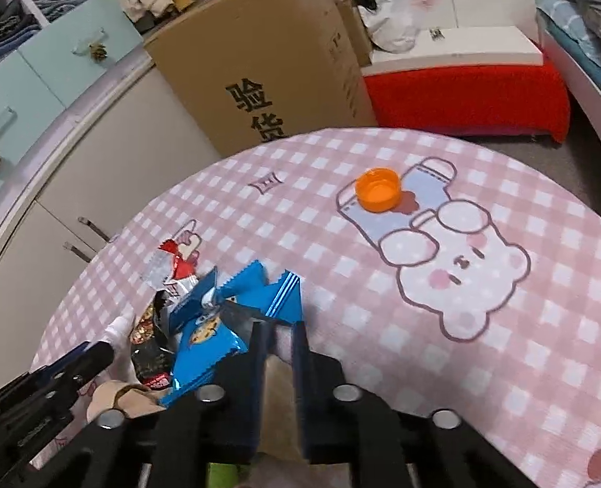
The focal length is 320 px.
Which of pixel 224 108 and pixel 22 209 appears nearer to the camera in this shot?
pixel 22 209

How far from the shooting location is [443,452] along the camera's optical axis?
0.179 ft

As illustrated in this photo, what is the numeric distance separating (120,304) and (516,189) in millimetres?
324

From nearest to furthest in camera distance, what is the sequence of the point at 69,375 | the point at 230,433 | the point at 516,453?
the point at 230,433
the point at 516,453
the point at 69,375

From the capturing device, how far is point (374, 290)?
17.6 centimetres

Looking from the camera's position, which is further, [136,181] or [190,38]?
[136,181]

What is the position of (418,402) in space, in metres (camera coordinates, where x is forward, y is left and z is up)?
(0.132, -0.057, -0.074)

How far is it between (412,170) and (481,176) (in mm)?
50

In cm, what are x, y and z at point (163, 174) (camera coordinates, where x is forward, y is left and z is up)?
(83.1, 37.9, 19.8)

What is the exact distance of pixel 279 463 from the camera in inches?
5.32

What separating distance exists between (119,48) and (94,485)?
1.05 metres

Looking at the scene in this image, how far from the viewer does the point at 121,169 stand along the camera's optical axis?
0.71 metres

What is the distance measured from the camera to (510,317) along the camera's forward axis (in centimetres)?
13.4

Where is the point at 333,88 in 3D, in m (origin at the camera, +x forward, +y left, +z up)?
(0.735, -0.087, 0.386)

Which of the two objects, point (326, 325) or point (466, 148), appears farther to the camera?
point (466, 148)

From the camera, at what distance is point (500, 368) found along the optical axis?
4.86 inches

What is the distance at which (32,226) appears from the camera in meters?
0.50

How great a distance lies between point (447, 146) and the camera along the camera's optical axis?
21.5 cm

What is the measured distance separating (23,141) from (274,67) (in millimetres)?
647

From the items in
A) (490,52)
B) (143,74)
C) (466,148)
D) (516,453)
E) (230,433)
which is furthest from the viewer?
(490,52)

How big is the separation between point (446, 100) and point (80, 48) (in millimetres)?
1175

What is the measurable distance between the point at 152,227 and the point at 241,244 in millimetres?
125

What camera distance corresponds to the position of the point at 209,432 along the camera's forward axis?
0.214ft
